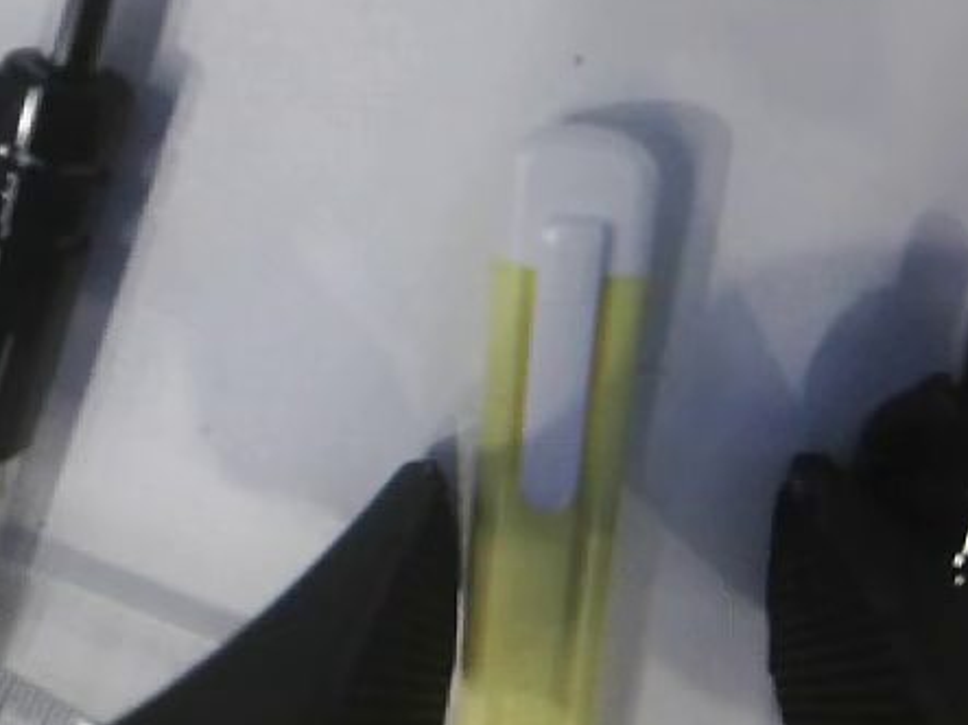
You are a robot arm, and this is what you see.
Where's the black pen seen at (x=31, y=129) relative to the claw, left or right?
Left
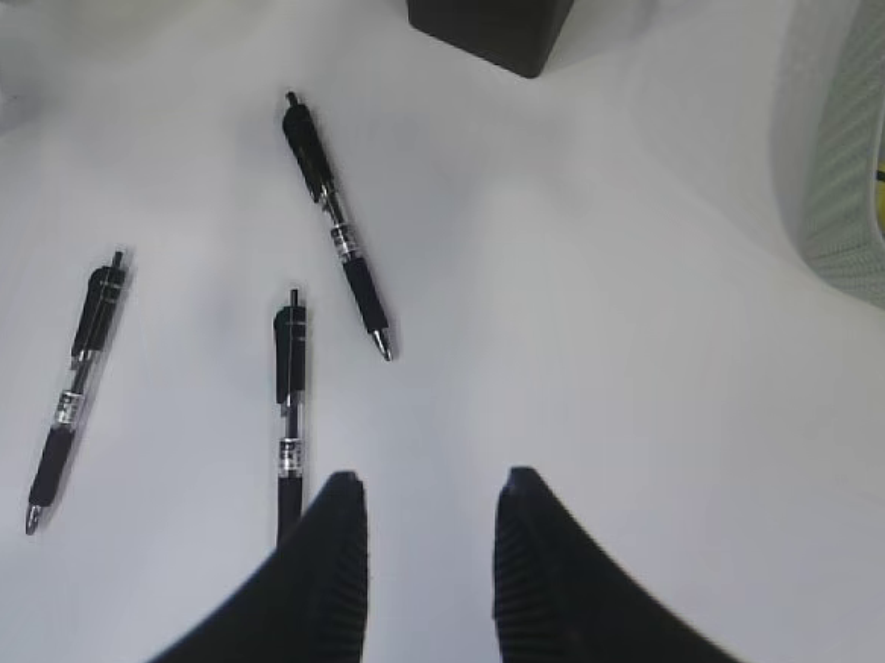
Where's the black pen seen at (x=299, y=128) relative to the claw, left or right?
Left
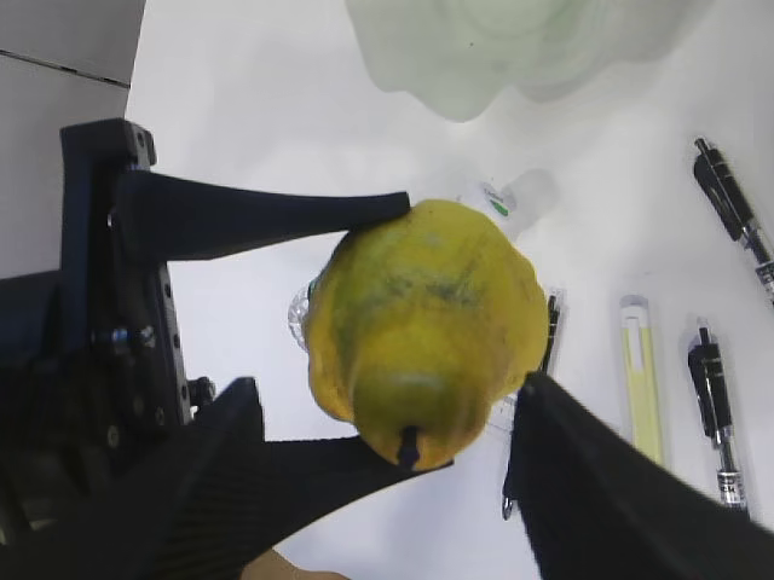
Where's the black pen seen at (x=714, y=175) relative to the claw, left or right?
Right
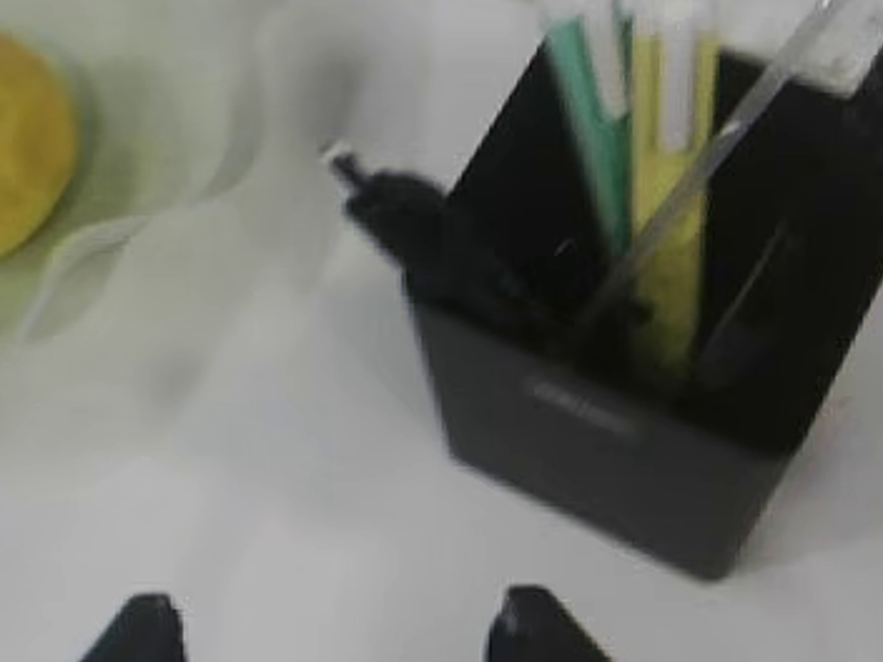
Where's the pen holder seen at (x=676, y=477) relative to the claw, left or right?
Right
